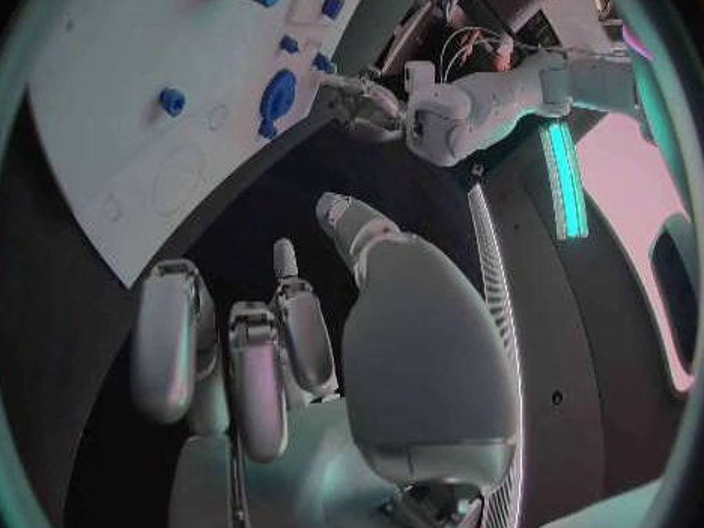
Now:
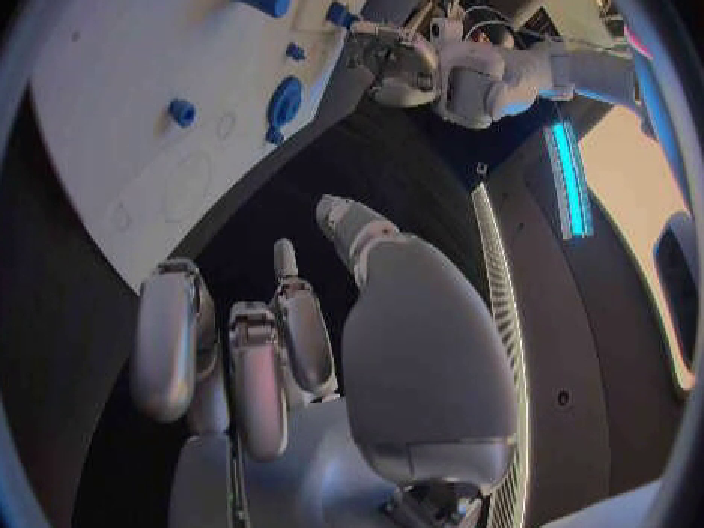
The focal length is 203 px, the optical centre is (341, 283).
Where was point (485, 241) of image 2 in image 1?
[480, 241]
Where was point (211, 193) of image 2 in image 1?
[202, 186]
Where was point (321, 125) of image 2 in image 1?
[315, 122]
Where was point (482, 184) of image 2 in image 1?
[478, 184]
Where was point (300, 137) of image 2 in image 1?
[293, 132]
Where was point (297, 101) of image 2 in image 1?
[290, 95]
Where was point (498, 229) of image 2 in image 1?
[494, 230]
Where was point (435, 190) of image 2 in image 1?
[431, 189]
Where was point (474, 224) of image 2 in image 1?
[469, 224]
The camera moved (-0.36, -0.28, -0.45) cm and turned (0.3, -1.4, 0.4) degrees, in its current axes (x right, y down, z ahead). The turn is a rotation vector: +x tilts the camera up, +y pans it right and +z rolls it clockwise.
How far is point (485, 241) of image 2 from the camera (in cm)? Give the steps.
In image 1: (480, 241)
Lens distortion: too large to triangulate
Depth ≈ 195.9 cm
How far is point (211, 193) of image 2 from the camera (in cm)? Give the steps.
In image 1: (202, 186)
Lens distortion: too large to triangulate
Depth ≈ 20.8 cm
